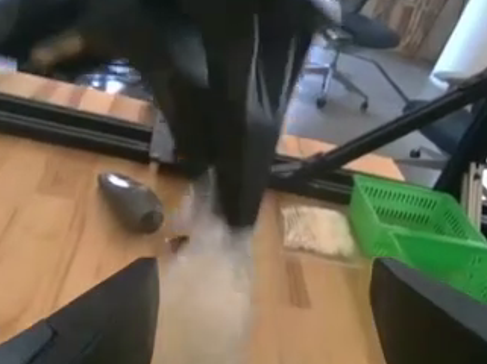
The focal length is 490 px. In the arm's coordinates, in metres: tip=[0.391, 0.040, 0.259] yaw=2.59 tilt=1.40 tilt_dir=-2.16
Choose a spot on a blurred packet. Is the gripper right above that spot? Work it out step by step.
Blurred packet: at (226, 258)
Where the gripper would land: below the image
Offset right in the image ≈ -0.006 m
Offset up in the image ≈ 0.034 m
Image right, in the arm's axes = (cos(yaw), sin(yaw)) = (cos(2.59), sin(2.59)) = (-0.852, 0.524)
Image up, in the arm's axes = (-sin(yaw), cos(yaw)) = (-0.524, -0.852)
Move = offset right * image right + offset up * image up = -0.006 * (-0.852, 0.524) + 0.034 * (-0.524, -0.852) = (-0.013, -0.032) m
Goal = tip + move = (0.391, 0.040) + (-0.013, -0.032) = (0.378, 0.008) m
Length of the move = sqrt((-0.013)^2 + (-0.032)^2) = 0.035 m
Lined up (within 0.02 m)? 0.035 >= 0.02, so no
